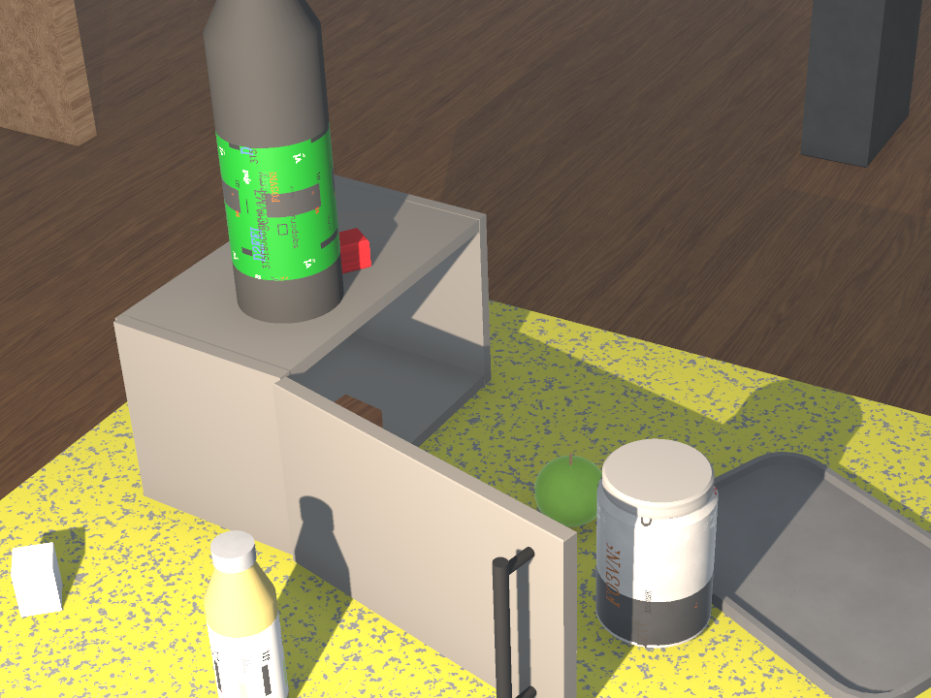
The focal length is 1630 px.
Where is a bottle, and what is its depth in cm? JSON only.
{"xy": [243, 622], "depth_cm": 111.7}
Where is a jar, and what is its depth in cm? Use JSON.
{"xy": [656, 543], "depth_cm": 117.0}
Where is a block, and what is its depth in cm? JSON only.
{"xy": [37, 579], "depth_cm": 127.0}
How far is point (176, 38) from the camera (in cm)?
446.6
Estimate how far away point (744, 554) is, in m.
1.317
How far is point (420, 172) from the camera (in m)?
3.722
